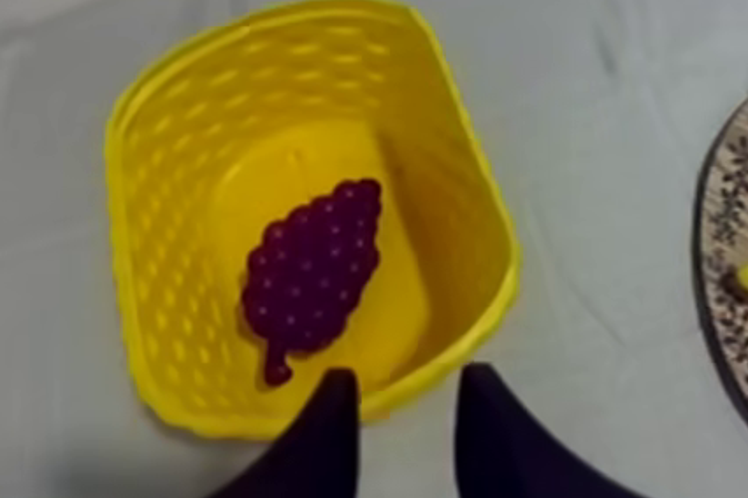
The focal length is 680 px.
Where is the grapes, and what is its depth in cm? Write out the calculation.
Location: (313, 265)
Endpoints: (265, 344), (361, 179)
Span in pixels = √((361 - 265)² + (344 - 179)²) = 191 px
Real span ≈ 11.7 cm
Depth = focal length · real span / span in pixels = 680 · 11.7 / 191 = 41.7 cm
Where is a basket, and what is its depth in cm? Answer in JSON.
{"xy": [160, 125], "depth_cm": 39.7}
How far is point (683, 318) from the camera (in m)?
0.391
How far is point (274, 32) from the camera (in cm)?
39.0
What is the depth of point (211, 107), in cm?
42.1
